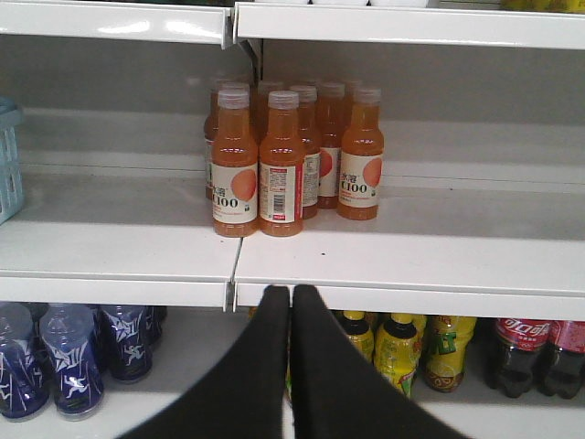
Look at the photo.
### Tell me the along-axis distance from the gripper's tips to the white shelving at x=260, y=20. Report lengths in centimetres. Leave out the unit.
34.8

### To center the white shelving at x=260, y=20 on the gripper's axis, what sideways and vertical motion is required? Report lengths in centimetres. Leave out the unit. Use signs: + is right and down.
[-2.3, -7.9]

